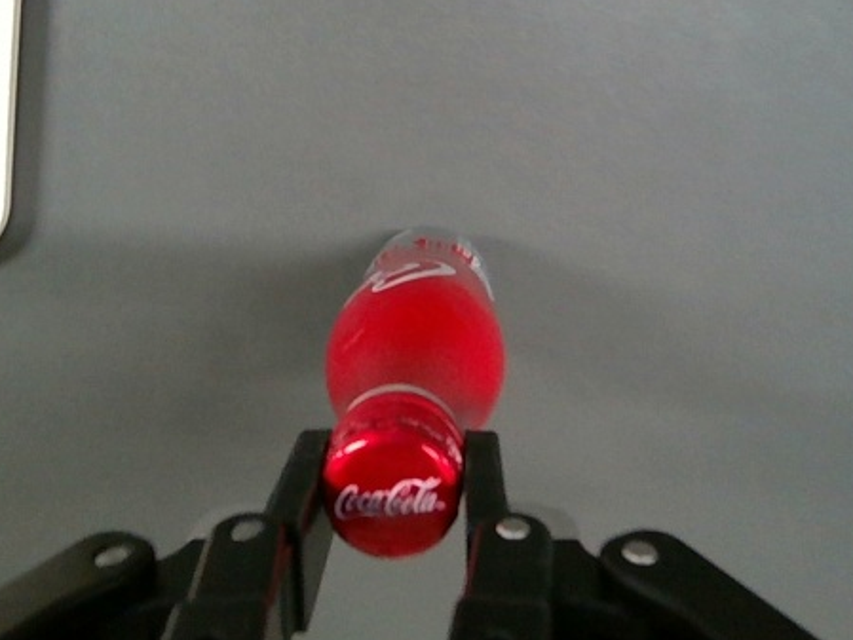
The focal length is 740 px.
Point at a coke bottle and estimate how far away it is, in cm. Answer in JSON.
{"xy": [415, 363], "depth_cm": 17.5}
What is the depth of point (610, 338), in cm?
35.2
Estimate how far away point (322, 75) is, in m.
0.337
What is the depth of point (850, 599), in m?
0.370
